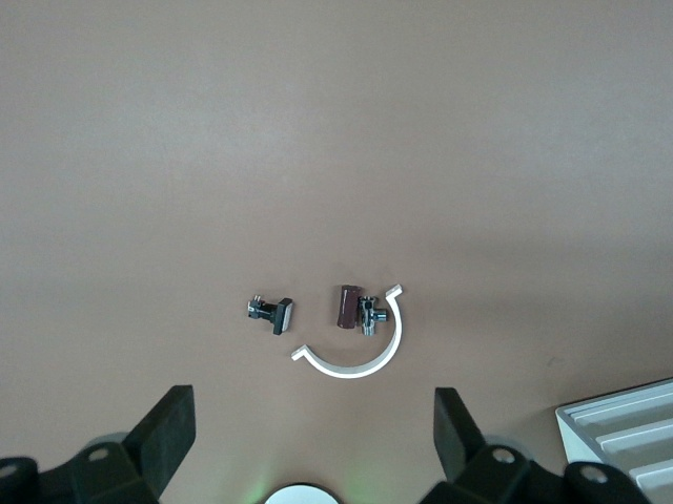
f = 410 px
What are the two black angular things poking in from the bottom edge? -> They are the fingers of the gripper.
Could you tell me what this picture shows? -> A few small parts, including a curved white strip, lie on a plain beige surface, with dark gripper fingers at the bottom edge and part of a pale ridged object at the lower right.
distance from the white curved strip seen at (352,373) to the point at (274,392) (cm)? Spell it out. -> Thirteen centimetres.
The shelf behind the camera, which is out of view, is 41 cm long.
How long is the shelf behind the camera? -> The shelf behind the camera is 41 cm long.
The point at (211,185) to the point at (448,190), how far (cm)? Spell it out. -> Thirty-five centimetres.
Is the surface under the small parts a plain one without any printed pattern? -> Yes, the surface is plain.
